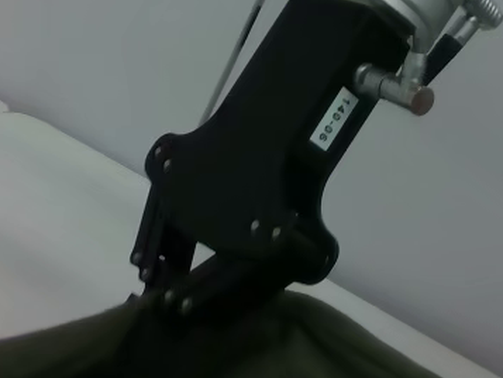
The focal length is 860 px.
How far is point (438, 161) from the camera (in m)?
0.76
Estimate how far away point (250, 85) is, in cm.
34.2
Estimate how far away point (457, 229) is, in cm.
75.9
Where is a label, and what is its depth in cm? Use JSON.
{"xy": [327, 130], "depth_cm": 32.6}
